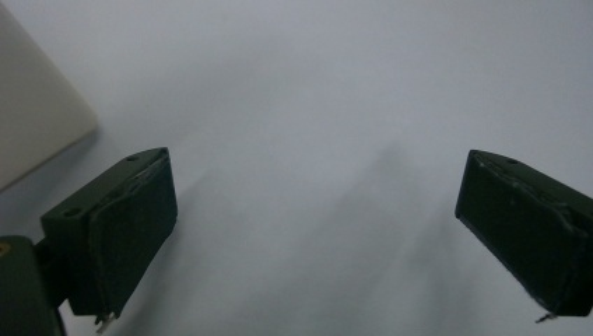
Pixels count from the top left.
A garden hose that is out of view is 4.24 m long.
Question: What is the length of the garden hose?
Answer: 4.24 m

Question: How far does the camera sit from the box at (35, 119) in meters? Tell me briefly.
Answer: Depth: 0.092 m.

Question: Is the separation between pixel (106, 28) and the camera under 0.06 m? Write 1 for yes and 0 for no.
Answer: 0

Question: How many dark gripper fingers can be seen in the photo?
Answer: Two gripper fingers can be seen.

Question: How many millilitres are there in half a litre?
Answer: 500 millilitres

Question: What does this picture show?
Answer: Two dark gripper fingers reach in from the left and right over a plain pale surface, with the corner of a light-coloured object at the upper left.

